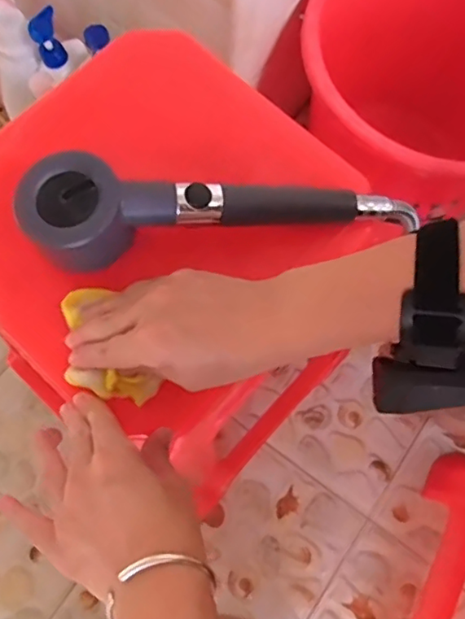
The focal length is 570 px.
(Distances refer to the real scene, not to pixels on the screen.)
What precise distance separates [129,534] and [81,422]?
9.9cm

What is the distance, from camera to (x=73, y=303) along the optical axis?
0.405 meters

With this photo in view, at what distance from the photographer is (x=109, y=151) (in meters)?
0.455

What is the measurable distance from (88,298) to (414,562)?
0.697 metres

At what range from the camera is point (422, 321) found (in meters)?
0.285

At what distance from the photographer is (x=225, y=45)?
68.5 cm

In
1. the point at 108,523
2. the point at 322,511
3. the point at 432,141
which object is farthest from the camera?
the point at 432,141

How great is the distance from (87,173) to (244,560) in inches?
26.57

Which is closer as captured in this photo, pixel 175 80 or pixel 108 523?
pixel 108 523

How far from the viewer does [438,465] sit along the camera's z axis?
90.3cm

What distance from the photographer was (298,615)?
0.843 metres

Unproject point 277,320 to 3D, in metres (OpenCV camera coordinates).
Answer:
(0.025, 0.006, 0.323)

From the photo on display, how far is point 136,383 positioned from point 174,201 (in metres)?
0.126

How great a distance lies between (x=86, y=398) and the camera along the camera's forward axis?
388mm

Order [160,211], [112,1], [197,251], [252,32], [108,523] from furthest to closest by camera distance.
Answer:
1. [112,1]
2. [252,32]
3. [197,251]
4. [160,211]
5. [108,523]

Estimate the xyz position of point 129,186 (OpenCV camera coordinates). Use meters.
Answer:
(-0.070, -0.083, 0.380)

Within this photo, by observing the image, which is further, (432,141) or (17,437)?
(432,141)

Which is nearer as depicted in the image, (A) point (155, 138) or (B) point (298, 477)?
(A) point (155, 138)

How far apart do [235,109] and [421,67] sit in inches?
24.37

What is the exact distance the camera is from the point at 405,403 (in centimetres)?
32.6

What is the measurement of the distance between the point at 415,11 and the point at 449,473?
71.2 cm

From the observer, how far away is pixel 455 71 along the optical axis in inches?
36.35

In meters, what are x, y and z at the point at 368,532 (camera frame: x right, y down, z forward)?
(0.205, 0.336, 0.869)
